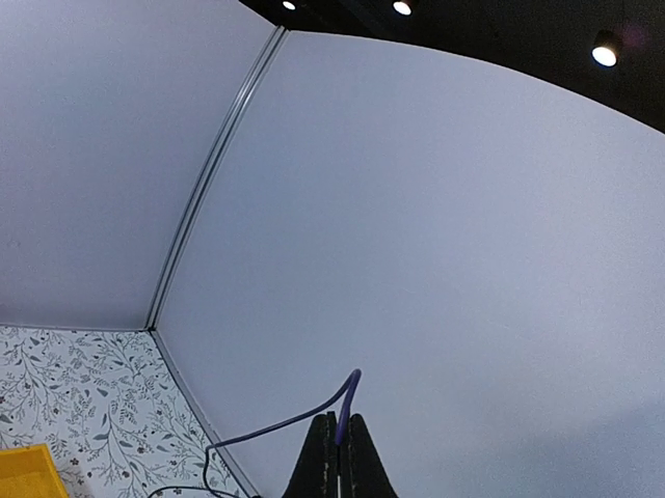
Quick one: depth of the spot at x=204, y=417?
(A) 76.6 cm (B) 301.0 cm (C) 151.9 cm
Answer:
A
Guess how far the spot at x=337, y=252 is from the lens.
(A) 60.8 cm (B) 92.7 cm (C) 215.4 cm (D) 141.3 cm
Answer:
A
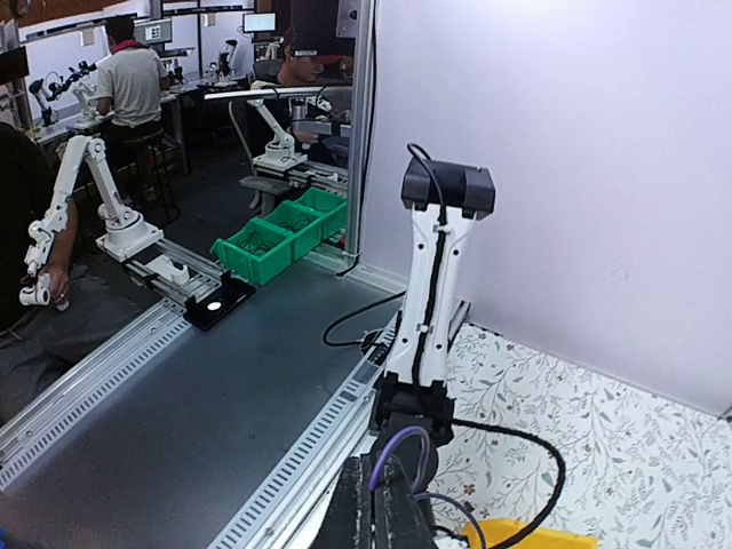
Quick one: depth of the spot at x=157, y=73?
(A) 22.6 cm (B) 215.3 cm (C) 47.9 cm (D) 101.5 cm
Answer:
B
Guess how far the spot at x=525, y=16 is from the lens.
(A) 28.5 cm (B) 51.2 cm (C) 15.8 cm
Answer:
B
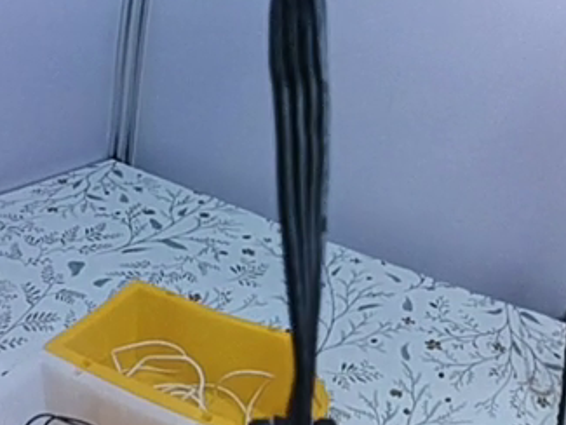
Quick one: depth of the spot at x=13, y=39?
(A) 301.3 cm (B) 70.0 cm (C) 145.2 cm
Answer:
B
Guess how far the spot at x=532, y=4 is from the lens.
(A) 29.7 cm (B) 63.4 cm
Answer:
B
